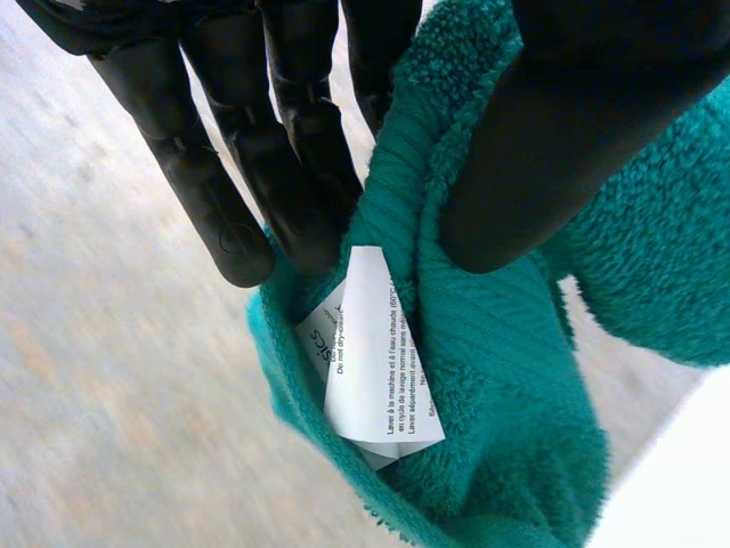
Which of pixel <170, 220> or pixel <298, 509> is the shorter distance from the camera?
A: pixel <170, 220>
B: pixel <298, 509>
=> B
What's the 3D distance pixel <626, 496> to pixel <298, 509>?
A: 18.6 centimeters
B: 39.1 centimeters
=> B
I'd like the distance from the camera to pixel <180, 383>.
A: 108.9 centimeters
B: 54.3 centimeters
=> B
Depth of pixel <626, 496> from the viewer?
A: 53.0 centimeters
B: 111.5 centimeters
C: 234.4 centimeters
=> A
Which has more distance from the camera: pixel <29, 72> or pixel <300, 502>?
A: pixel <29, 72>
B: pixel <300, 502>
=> A
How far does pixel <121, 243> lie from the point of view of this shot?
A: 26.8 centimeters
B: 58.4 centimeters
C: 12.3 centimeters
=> B
